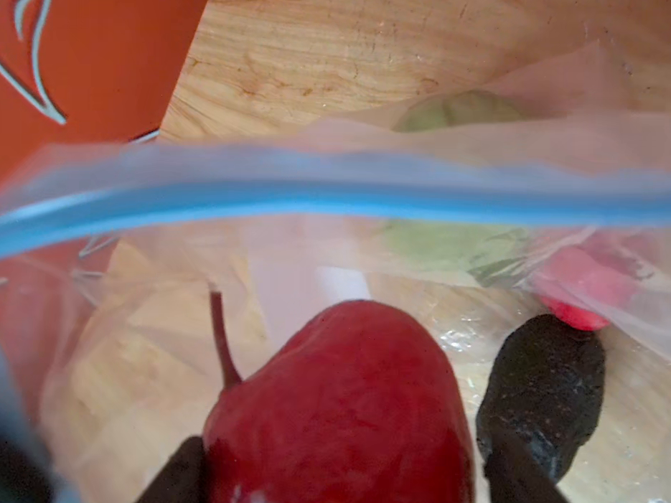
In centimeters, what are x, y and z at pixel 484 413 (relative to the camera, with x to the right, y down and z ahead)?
(6.8, 6.7, 22.8)

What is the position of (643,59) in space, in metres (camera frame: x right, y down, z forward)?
(0.181, -0.106, 0.266)

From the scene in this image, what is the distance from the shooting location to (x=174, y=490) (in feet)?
0.28

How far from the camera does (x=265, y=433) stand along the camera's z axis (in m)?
0.09

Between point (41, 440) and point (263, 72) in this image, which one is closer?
point (41, 440)

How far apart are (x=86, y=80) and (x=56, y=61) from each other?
0.03 m

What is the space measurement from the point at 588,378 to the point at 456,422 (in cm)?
16.5

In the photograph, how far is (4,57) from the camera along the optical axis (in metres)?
0.43

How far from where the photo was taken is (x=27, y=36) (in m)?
0.44

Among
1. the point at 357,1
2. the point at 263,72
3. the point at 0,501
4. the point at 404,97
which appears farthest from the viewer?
the point at 263,72

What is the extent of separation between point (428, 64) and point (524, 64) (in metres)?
0.07

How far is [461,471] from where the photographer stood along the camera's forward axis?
0.09 meters

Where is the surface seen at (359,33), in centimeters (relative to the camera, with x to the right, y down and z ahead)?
(2.0, -17.0, 37.9)

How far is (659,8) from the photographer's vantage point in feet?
0.86

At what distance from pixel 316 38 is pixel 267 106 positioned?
0.237ft

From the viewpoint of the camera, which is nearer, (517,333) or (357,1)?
(517,333)

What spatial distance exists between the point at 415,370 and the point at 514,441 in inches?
0.82

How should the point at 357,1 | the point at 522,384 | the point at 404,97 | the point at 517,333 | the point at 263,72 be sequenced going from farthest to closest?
1. the point at 263,72
2. the point at 357,1
3. the point at 404,97
4. the point at 517,333
5. the point at 522,384

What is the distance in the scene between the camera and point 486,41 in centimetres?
31.9

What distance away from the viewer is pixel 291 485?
0.279 feet

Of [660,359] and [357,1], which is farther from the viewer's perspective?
[357,1]

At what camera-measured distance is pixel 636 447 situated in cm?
26.0

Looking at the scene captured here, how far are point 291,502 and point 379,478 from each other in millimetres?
15
